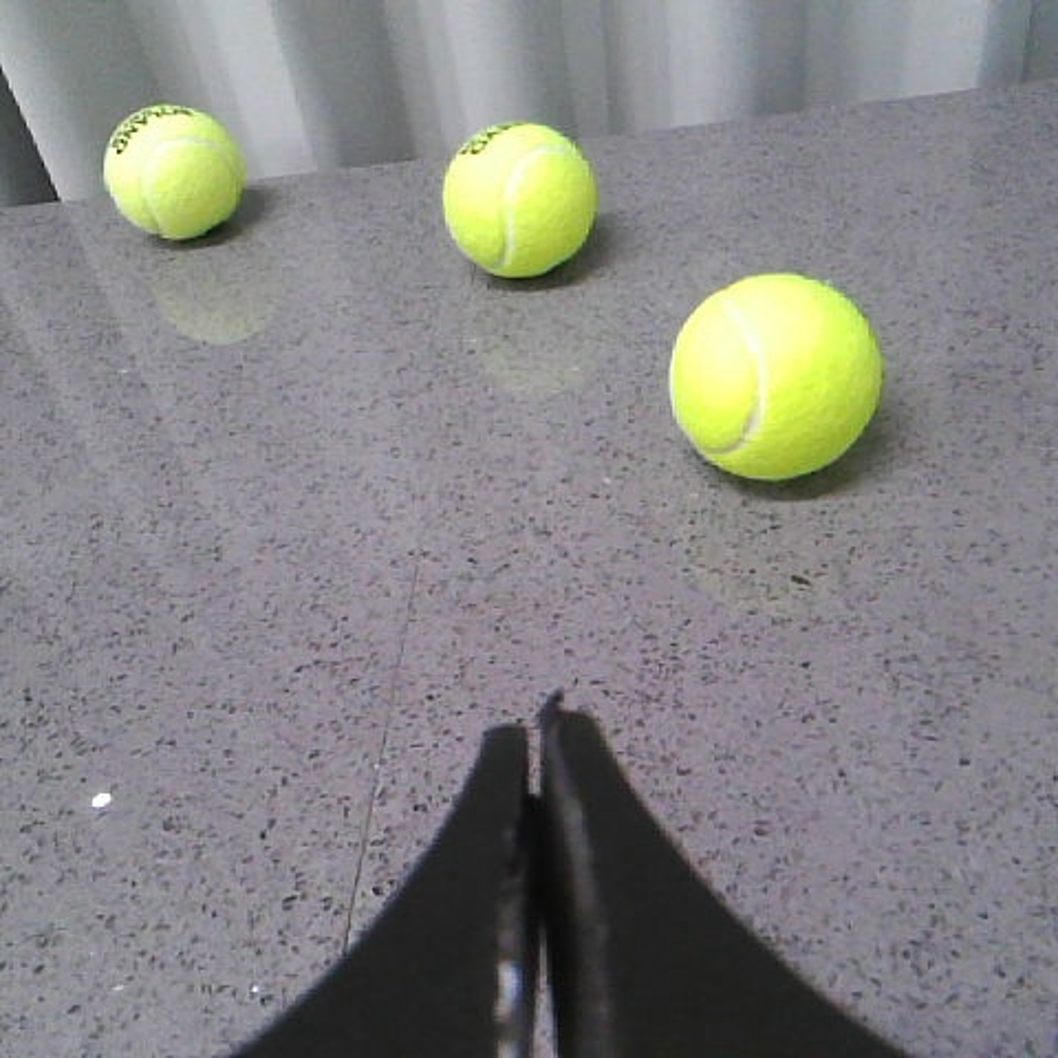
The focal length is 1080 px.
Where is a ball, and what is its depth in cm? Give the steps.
Pixel: (776, 358)
Opposite edges: (671, 376), (882, 376)
Span in the image = 882 - 671 = 211 px
True span ≈ 6.6 cm
Distance from the camera = focal length * true span / span in the image = 1080 * 6.6 / 211 = 33.8 cm
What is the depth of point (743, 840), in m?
0.268
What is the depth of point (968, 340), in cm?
41.4
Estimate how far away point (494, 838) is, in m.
0.088
